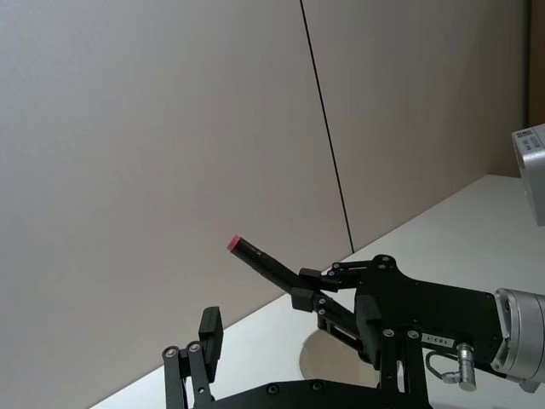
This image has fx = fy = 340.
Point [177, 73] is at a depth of 45.1 centimetres.
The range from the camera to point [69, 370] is 47.5 centimetres.
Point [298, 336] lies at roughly 50.0 centimetres from the camera.
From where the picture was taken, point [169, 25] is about 43.1 centimetres away.
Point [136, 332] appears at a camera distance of 51.3 centimetres.
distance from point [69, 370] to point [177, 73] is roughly 44.5 centimetres
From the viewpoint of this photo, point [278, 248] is 60.8 centimetres away.
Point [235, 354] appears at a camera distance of 48.6 centimetres.
